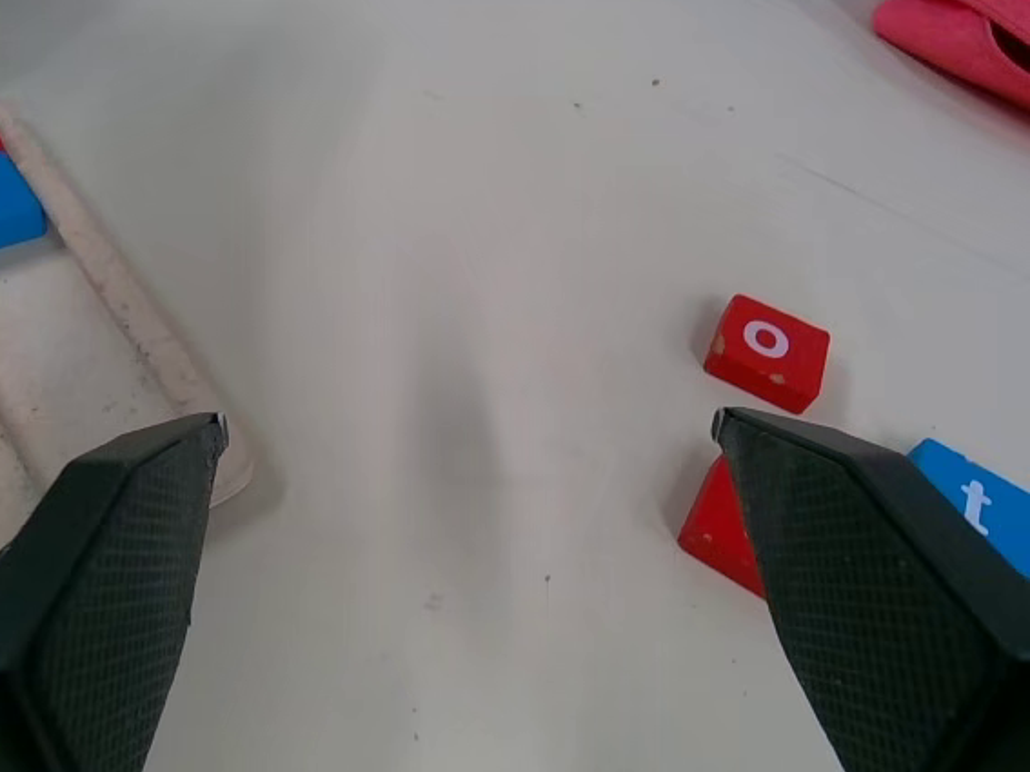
need width of the red block at (769, 353)
In mm, please. Roughly is fine. Number only.

31

